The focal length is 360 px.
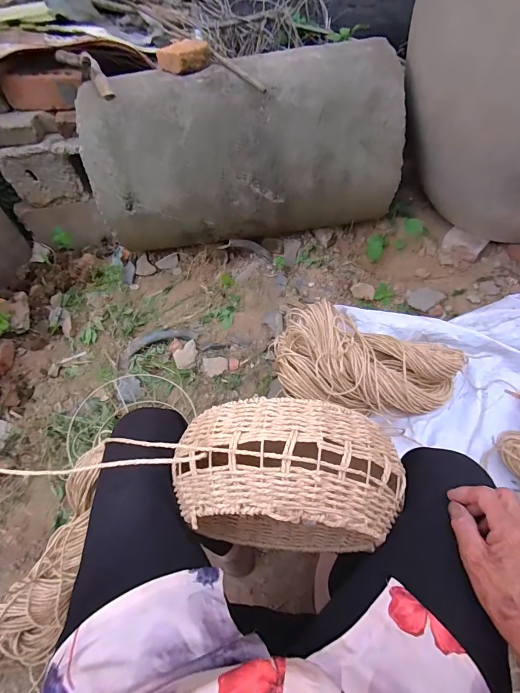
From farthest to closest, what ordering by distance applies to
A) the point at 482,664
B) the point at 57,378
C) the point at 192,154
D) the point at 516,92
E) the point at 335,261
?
the point at 335,261 > the point at 57,378 > the point at 192,154 > the point at 516,92 > the point at 482,664

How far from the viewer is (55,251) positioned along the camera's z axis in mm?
1374

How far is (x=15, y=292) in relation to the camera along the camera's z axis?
4.079 feet

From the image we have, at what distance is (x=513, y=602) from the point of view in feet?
1.026

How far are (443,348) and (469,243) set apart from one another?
48.6 cm

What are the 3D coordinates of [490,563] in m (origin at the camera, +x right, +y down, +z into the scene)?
(0.212, 0.199, 0.335)

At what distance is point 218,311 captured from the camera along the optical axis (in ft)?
3.927

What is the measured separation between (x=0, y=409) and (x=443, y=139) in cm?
141.1

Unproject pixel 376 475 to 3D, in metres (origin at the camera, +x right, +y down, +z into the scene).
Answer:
(0.128, 0.142, 0.402)

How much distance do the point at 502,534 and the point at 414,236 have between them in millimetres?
1134

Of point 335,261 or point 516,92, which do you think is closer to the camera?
point 516,92

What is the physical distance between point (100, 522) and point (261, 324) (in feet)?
2.655

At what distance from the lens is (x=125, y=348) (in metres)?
1.077

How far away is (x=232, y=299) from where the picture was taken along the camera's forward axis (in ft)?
3.996

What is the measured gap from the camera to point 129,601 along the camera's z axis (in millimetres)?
363

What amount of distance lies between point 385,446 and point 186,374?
2.327ft

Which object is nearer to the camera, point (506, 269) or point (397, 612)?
point (397, 612)

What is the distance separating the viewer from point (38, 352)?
1165 mm

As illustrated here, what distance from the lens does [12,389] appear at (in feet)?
3.389

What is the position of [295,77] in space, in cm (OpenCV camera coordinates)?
(9.3, -71.2, 96.3)

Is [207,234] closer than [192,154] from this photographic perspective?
No

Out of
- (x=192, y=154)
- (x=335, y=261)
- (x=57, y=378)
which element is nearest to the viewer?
(x=192, y=154)

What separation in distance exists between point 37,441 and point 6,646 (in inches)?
16.73
